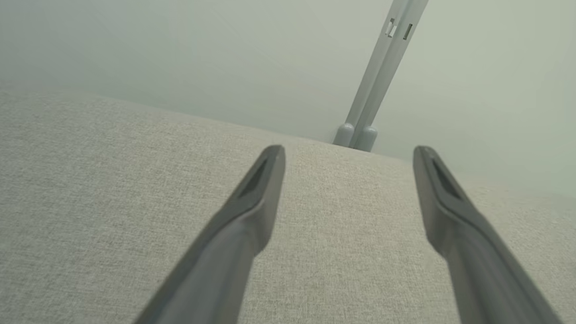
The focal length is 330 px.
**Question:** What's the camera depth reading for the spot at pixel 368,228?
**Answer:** 29.8 cm from the camera.

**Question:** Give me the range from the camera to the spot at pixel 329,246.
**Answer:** 27.2 cm from the camera.

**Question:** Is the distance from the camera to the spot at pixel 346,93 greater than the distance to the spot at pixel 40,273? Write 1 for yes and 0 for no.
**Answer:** 1

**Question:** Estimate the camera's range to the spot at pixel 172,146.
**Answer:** It's 32.9 cm away.

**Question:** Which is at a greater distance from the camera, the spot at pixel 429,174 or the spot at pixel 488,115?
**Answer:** The spot at pixel 488,115 is farther.

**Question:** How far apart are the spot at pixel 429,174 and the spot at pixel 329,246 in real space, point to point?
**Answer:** About 19.1 cm.

